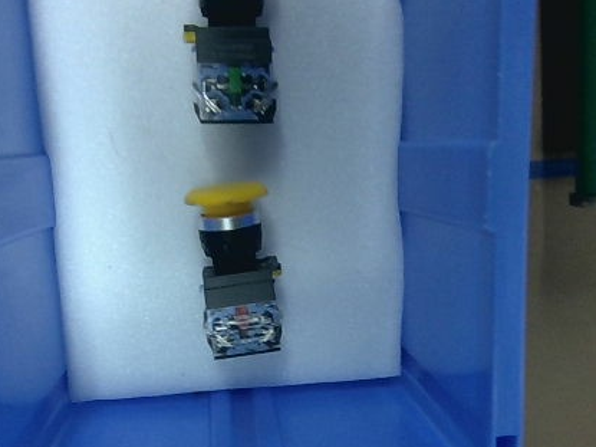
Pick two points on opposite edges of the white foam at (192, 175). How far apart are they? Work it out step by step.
Physical size: about 16.7 cm
Endpoints: (55, 175), (395, 175)
Size in the image = 395 - 55 = 340 px
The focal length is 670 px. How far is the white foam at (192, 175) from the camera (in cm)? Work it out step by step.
Depth = focal length * physical size / size in the image = 670 * 16.7 / 340 = 32.9 cm
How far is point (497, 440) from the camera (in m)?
0.245
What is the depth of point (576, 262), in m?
0.378
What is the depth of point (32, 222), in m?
0.294
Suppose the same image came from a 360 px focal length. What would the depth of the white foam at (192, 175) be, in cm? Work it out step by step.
Depth = focal length * physical size / size in the image = 360 * 16.7 / 340 = 17.7 cm
